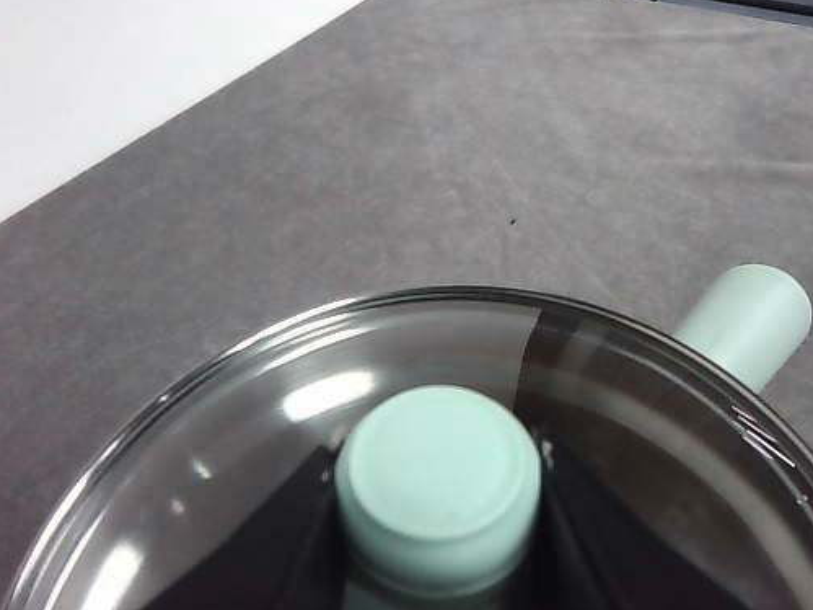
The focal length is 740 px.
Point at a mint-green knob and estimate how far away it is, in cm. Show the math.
Location: (439, 465)
Edge pixels: (439, 385), (439, 596)
Apparent span = 596 - 385 = 211 px
Actual span ≈ 3.1 cm
Depth = focal length × actual span / apparent span = 740 × 3.1 / 211 = 10.9 cm
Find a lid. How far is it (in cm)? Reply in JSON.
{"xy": [685, 444], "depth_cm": 17.4}
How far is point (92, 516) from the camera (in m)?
0.154
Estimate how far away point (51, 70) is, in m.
0.474
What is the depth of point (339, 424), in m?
0.181
